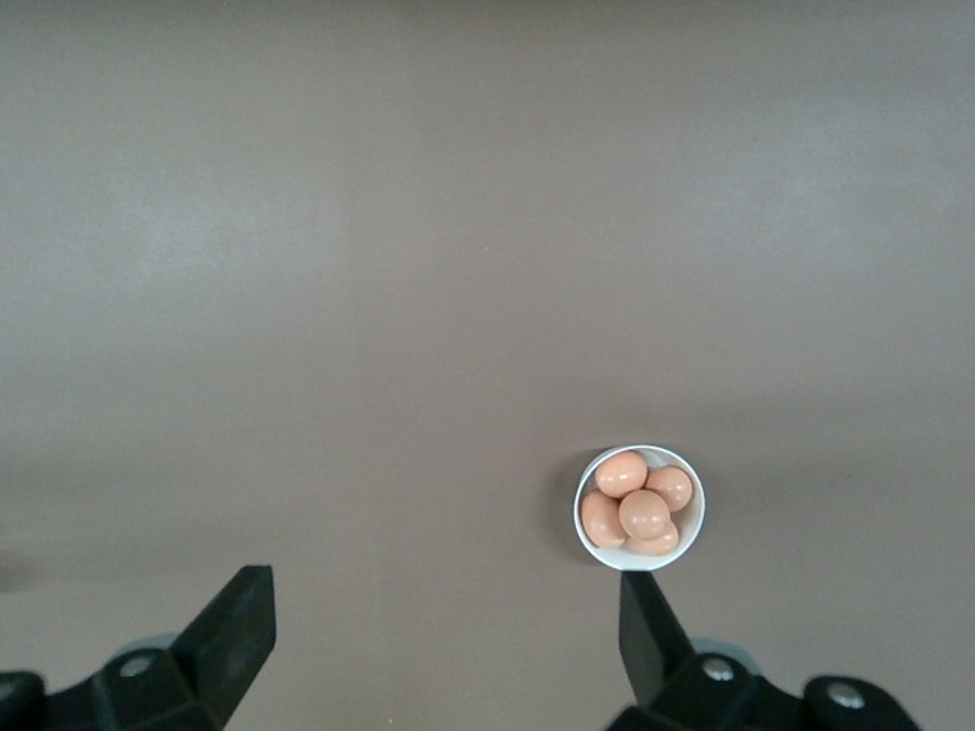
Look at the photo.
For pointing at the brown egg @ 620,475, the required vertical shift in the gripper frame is down.
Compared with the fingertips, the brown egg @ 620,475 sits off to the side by 0.13 m right.
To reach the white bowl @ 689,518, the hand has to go right.
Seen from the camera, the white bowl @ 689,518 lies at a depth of 0.55 m.
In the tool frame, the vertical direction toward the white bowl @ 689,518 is down.
